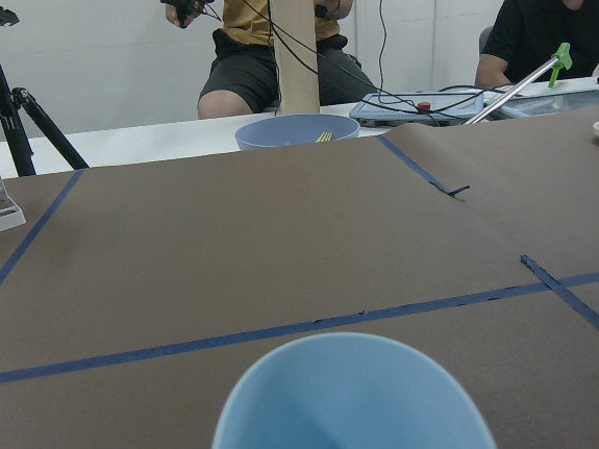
Tell me the distance from the viewpoint to pixel (246,352).
(A) 589 millimetres (B) 292 millimetres (C) 145 millimetres
B
how far away is pixel (246,352) from pixel (216,300)
(A) 231 millimetres (B) 63 millimetres (C) 33 millimetres (D) 121 millimetres
B
Which has the lower depth value, pixel (399,222) or pixel (292,9)?
(A) pixel (292,9) (B) pixel (399,222)
B
How far would I have to move to get from pixel (292,9) to pixel (126,335) in a straight line?
(A) 8042 millimetres (B) 4035 millimetres (C) 1016 millimetres (D) 2024 millimetres
C
Tell me whether pixel (126,335) is closer to the camera than pixel (308,75).
(A) No (B) Yes
B
So which is further, pixel (216,300) or pixel (244,111)?
(A) pixel (244,111) (B) pixel (216,300)
A
What's the straight distance from pixel (244,111) over to pixel (399,222)?
(A) 994 millimetres (B) 613 millimetres
A
